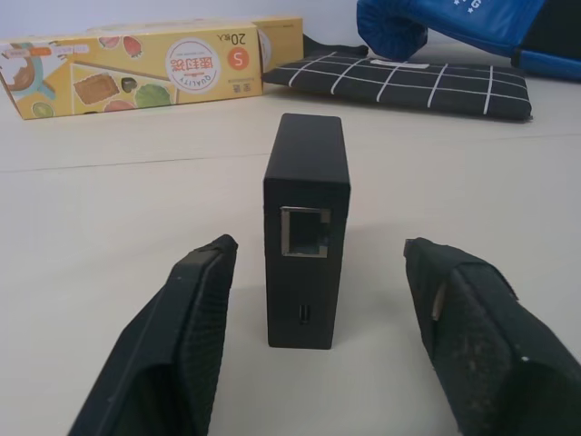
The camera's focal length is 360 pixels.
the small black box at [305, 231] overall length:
0.080 m
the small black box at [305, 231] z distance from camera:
0.088 m
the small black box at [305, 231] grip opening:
0.020 m
